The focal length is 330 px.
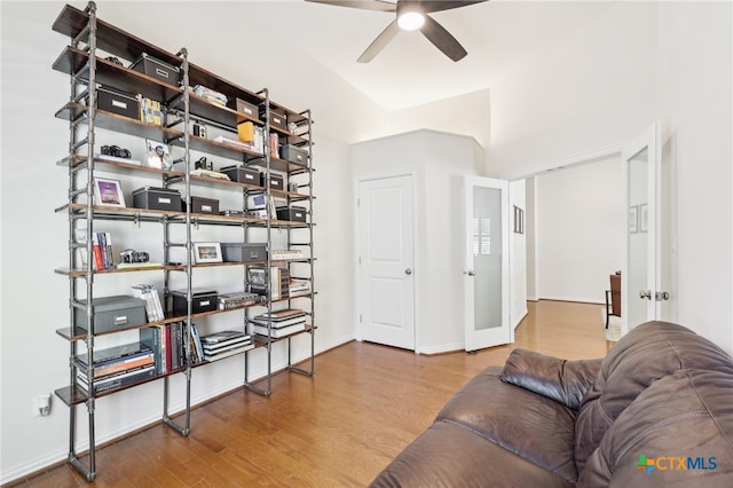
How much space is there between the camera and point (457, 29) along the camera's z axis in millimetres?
3309

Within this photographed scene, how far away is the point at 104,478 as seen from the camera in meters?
1.85

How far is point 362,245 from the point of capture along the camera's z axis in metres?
4.30

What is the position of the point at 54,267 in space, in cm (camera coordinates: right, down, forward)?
(-184, 14, 197)

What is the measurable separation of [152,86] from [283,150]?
3.72 ft

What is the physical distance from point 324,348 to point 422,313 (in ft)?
3.95

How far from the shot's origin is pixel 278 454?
6.69 ft

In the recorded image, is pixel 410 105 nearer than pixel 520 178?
No

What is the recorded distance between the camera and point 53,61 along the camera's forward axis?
1.98m

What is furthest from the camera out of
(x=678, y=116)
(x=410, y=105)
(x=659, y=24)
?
(x=410, y=105)

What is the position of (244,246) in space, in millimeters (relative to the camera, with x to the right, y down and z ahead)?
(-964, 23, 2631)

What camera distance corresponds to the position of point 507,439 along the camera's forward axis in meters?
1.32

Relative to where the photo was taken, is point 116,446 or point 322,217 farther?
point 322,217

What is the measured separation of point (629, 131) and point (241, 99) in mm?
3414

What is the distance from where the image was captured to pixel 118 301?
80.2 inches

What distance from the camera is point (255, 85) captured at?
3154 millimetres

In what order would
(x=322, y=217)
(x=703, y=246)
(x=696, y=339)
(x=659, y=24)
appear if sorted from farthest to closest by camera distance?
1. (x=322, y=217)
2. (x=659, y=24)
3. (x=703, y=246)
4. (x=696, y=339)

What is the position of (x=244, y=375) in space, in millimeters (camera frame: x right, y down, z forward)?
(-1099, 1181, 2998)

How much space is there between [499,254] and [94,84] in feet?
13.3

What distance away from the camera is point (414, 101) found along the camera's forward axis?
16.3 ft

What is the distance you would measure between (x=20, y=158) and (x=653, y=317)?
156 inches

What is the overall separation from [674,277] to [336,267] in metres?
3.06

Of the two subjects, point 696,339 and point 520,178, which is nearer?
point 696,339
